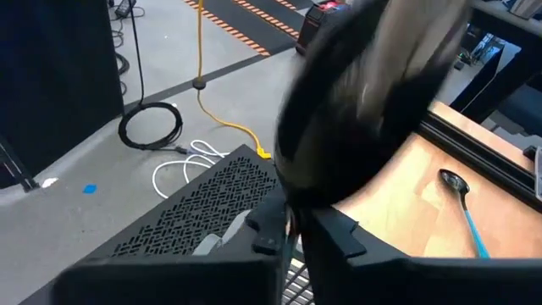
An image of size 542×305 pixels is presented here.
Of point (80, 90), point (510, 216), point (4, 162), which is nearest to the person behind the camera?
point (510, 216)

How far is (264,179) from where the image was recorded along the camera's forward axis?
709mm

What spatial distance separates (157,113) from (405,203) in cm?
142.6

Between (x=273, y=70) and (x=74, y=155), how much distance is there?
139.4cm

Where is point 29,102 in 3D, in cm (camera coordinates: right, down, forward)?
(-89.4, -19.1, 99.4)

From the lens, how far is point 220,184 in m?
0.669

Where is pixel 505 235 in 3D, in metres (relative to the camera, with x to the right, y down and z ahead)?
(0.356, 0.123, 0.417)

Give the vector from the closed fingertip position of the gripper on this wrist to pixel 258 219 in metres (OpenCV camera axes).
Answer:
(-0.014, -0.001, -0.033)

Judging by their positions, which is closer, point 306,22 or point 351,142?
point 351,142

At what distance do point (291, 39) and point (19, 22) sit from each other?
6.538 ft

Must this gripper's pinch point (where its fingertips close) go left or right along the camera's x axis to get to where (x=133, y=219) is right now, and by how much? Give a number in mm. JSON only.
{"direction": "left", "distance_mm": 590}

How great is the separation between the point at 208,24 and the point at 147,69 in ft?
2.666

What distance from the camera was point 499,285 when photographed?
3.7cm

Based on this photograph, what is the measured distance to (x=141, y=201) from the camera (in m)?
1.189

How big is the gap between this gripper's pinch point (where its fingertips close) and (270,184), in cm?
59.7

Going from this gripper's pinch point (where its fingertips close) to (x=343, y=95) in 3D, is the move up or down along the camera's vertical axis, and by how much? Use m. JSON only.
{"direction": "up", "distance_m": 0.035}

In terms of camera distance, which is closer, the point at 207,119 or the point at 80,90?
the point at 80,90

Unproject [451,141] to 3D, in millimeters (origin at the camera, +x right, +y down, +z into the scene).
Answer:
(343, -25, 523)

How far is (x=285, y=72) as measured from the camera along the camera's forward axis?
211.0 centimetres

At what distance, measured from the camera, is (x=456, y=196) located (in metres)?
0.448

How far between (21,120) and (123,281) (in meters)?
1.333

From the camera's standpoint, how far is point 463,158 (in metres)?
0.508

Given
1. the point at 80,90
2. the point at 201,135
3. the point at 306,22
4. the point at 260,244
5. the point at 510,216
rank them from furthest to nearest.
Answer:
1. the point at 306,22
2. the point at 201,135
3. the point at 80,90
4. the point at 510,216
5. the point at 260,244

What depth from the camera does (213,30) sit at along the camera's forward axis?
227.0 cm

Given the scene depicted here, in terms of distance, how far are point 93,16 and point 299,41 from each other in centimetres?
159.7

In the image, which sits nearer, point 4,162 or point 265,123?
point 4,162

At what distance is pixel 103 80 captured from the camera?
123.9 centimetres
